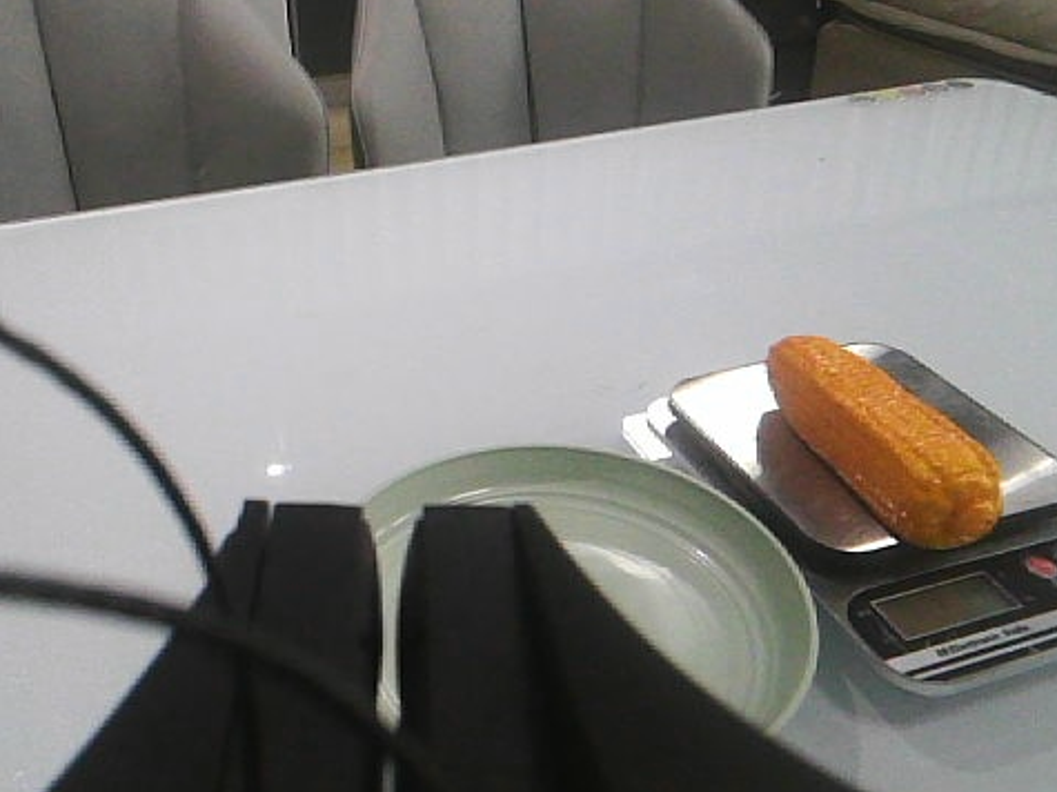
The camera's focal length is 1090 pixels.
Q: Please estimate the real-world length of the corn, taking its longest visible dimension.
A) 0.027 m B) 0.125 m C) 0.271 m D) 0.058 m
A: B
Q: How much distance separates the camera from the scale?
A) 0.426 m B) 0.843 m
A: A
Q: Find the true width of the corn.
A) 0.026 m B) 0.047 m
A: B
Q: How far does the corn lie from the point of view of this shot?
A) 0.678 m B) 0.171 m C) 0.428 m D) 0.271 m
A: C
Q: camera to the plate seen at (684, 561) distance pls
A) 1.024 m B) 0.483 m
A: B
